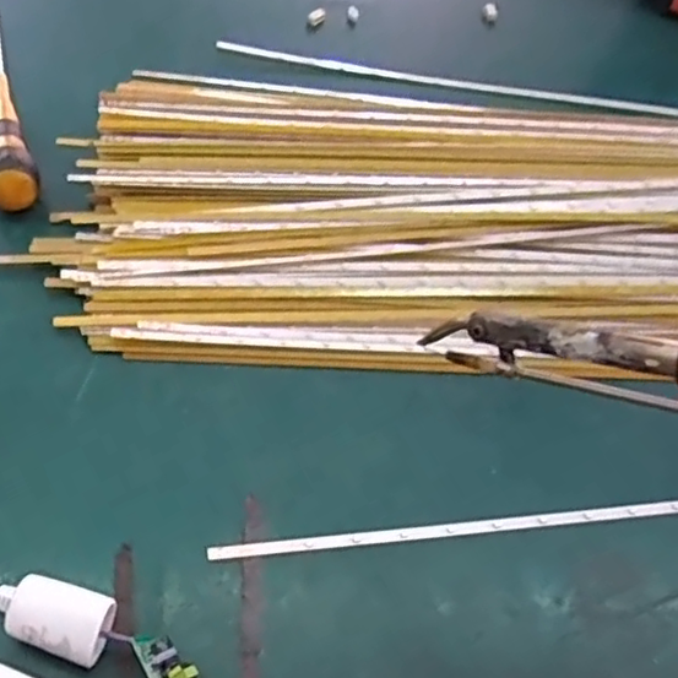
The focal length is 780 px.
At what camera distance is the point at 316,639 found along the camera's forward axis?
0.368m

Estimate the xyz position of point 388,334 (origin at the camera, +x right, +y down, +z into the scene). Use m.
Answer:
(0.027, -0.003, 0.478)

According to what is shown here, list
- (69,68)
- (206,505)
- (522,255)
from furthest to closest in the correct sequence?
(69,68) > (522,255) > (206,505)

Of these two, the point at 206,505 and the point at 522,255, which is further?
the point at 522,255

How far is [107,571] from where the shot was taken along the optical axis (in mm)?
370

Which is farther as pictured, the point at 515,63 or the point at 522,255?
the point at 515,63

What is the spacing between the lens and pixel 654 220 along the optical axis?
0.519 metres

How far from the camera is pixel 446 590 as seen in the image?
394 millimetres

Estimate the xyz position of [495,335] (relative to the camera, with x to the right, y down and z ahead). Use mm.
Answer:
(57, -1, 307)

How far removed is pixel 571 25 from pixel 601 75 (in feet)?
0.200

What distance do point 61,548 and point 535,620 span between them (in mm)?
235

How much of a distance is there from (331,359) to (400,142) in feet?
0.537

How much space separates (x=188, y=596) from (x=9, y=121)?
35.1 cm

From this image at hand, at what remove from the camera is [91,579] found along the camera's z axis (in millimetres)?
366

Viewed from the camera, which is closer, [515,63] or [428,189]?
[428,189]

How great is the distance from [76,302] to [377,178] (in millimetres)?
207

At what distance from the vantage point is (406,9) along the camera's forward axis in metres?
0.727

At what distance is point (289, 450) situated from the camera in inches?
16.77

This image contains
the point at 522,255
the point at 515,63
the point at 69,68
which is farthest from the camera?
the point at 515,63

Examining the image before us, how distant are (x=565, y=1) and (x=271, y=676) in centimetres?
64.8

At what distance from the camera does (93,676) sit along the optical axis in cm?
34.0

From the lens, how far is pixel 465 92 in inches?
25.13

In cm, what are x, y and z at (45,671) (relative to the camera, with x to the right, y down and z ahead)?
(-13.5, 15.2, 33.8)
